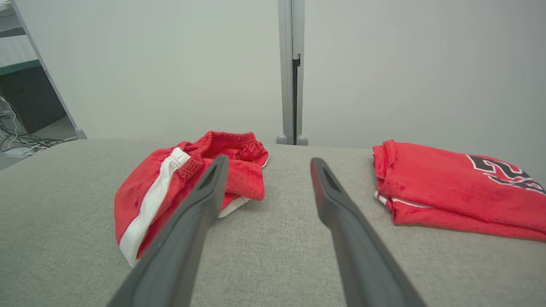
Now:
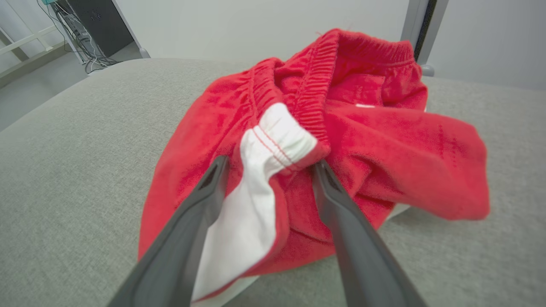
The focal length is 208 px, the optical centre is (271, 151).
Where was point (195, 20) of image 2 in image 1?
[135, 107]
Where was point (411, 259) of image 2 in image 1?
[242, 222]
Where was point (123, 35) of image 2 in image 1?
[51, 112]
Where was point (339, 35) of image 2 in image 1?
[212, 133]
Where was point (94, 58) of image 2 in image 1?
[14, 135]
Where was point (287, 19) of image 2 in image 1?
[209, 109]
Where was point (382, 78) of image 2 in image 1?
[236, 150]
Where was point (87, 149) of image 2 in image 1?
[53, 205]
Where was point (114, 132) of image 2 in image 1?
[75, 193]
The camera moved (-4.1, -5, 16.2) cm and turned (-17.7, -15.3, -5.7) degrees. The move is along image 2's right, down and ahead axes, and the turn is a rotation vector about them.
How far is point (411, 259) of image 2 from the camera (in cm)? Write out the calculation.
Match in image 1: (242, 222)
Lens distortion: small
Corrected for the turn = (242, 222) rotated by (17.7, 15.3, 5.7) degrees = (295, 154)
Shift in x = 295 - 411 = -116 px
Pixels from centre = 295 - 271 = 24 px
Depth = (focal length · move right - pixels from centre · move ahead) / shift = (208 · (-4.1) - 24 · 16.2) / (-116) = (-852.8 - 388.8) / (-116) = -1241.6 / (-116) = 10.7 cm
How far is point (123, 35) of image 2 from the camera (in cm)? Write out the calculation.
Match in image 1: (51, 112)
Lens distortion: too large to triangulate
Estimated depth ≈ 178.8 cm
